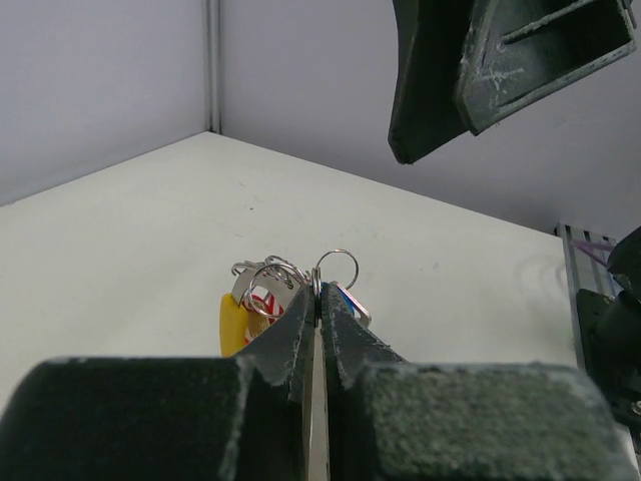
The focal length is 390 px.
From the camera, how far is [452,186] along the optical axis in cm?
71.7

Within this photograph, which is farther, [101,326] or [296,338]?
[101,326]

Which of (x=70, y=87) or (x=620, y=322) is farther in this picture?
(x=70, y=87)

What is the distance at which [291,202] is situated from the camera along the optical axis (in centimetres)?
60.6

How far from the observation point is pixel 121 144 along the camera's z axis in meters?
0.674

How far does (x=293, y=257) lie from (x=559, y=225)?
1.565 ft

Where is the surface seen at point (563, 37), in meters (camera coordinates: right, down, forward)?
(0.092, -0.078, 0.147)

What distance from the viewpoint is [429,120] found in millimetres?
164

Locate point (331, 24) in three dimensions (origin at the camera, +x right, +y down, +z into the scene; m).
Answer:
(0.018, -0.383, 0.679)

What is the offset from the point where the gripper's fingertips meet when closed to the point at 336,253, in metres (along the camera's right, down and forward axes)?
(0.019, -0.007, 0.361)

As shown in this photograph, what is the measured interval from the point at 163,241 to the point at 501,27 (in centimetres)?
44.3

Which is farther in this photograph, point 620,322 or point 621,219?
point 621,219

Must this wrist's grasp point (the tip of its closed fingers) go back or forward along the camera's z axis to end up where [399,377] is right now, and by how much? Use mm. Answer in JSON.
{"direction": "back", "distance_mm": 116}

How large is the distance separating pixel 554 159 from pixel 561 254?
0.160 m

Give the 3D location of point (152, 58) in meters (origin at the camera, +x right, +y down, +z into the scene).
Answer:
(-0.292, -0.323, 0.676)

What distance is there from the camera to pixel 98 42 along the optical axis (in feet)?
1.903

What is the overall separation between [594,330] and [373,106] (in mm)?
491

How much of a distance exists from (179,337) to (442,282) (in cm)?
31.0

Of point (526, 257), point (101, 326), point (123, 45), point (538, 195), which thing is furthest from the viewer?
point (538, 195)

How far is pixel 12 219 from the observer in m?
0.486

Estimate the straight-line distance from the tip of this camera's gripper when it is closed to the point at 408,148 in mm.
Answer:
67

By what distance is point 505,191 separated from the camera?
68.2 centimetres

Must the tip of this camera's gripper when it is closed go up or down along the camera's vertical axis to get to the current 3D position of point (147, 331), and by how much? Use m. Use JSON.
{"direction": "down", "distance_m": 0.064}

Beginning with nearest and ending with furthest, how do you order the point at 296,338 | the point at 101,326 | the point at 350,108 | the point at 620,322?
the point at 296,338
the point at 101,326
the point at 620,322
the point at 350,108

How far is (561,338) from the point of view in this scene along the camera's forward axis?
42.9 cm

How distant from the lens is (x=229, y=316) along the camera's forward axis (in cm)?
17.9

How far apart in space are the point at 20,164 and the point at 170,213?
219 millimetres
